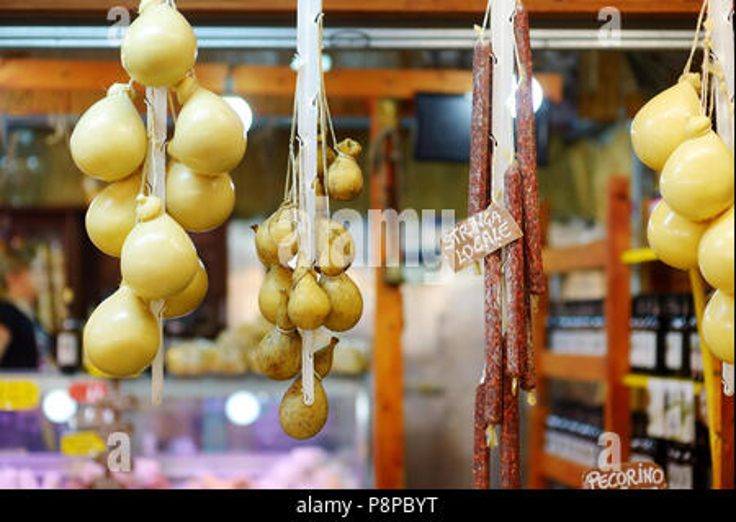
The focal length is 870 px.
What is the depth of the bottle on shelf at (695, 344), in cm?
361.2
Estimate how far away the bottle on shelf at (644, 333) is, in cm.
405.5
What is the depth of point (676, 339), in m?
3.779
